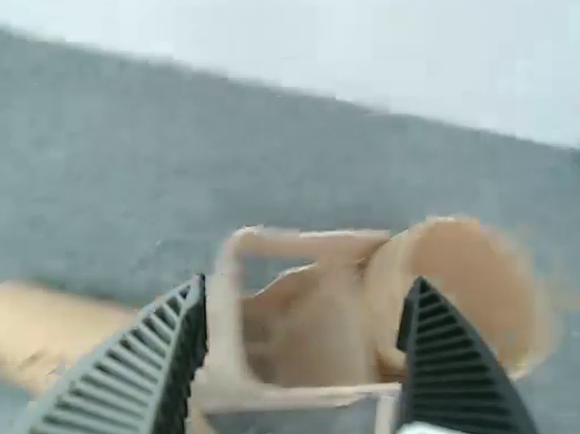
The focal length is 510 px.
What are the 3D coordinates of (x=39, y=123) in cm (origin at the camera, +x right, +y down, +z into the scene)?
(-19.6, -7.4, 39.1)

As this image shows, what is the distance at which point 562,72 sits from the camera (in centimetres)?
52.5

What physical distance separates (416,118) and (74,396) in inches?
19.17

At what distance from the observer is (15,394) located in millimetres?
302

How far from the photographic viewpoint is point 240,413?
33.6 centimetres

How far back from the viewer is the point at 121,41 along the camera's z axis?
44.3 centimetres

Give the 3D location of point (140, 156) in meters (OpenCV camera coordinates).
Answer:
(-0.121, -0.049, 0.405)

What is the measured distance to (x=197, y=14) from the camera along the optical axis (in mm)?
428

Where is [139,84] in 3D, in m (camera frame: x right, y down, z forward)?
(-0.131, -0.115, 0.438)

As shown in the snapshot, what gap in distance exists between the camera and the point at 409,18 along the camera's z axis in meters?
0.452

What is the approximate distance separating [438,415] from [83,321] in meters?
0.249

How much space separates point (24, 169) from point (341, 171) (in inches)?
10.29

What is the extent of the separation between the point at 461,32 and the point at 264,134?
0.658 ft

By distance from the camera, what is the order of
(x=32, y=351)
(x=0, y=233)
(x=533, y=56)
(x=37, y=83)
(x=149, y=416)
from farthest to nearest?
1. (x=533, y=56)
2. (x=37, y=83)
3. (x=0, y=233)
4. (x=32, y=351)
5. (x=149, y=416)

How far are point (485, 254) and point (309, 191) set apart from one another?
20.3cm

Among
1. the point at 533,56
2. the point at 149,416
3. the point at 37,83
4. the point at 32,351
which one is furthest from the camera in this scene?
the point at 533,56

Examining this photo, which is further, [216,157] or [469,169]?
[469,169]

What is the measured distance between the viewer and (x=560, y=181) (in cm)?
54.7

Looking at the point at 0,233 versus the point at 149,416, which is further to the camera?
the point at 0,233

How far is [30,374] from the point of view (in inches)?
10.33

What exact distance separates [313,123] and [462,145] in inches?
6.31

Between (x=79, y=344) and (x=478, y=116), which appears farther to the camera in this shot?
(x=478, y=116)

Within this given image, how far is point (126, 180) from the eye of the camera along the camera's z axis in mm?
392
